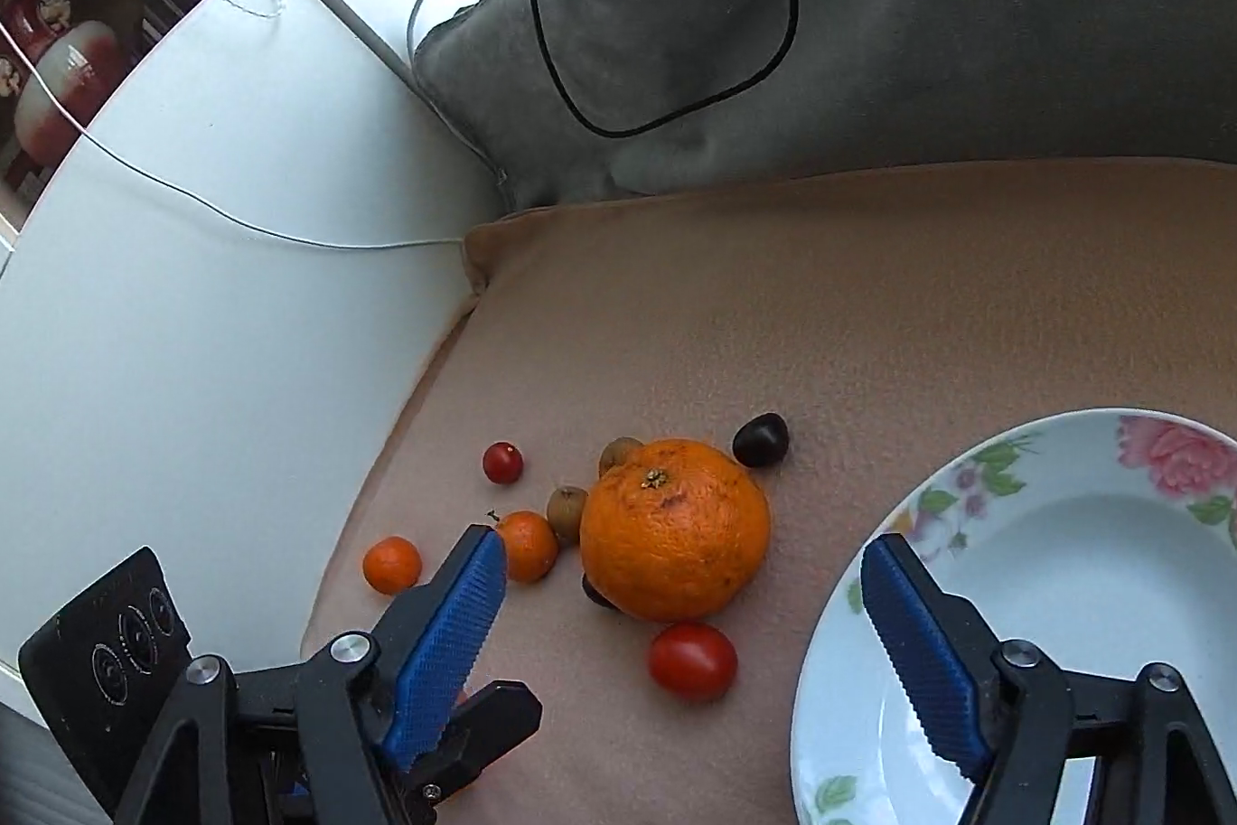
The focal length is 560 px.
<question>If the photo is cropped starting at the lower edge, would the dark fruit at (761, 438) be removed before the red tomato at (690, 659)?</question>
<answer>no</answer>
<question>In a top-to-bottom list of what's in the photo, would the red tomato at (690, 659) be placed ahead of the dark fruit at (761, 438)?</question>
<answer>no</answer>
